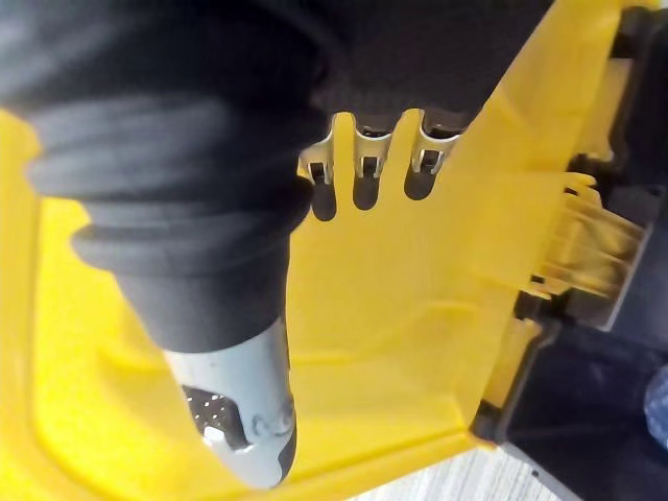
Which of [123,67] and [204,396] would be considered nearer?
[123,67]

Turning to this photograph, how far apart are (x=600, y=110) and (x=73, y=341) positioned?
353 mm

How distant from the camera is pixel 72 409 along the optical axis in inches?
6.04

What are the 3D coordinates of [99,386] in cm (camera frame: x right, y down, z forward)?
(-11.1, 6.2, 15.7)

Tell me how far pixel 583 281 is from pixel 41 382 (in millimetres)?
334

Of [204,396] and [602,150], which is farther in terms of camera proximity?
[602,150]

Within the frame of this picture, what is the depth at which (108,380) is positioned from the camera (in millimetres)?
158

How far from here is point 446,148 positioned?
13.0 centimetres

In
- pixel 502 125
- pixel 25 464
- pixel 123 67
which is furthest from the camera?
pixel 502 125

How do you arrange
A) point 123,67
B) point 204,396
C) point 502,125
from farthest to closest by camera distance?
point 502,125 → point 204,396 → point 123,67

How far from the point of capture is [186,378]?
0.068 meters

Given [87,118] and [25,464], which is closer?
[87,118]

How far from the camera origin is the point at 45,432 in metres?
0.150

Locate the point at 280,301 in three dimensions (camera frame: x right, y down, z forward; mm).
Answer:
(-10, 9, 69)

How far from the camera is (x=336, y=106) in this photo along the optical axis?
2.50 inches

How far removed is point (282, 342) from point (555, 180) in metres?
0.238

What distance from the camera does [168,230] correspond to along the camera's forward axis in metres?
0.049

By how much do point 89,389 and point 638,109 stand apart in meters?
0.378

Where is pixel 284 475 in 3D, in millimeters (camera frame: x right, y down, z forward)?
(-11, 62, 91)

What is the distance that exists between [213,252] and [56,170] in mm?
25

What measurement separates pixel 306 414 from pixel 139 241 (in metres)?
0.181

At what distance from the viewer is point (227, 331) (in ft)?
0.203

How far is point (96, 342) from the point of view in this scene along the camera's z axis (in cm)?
15.3
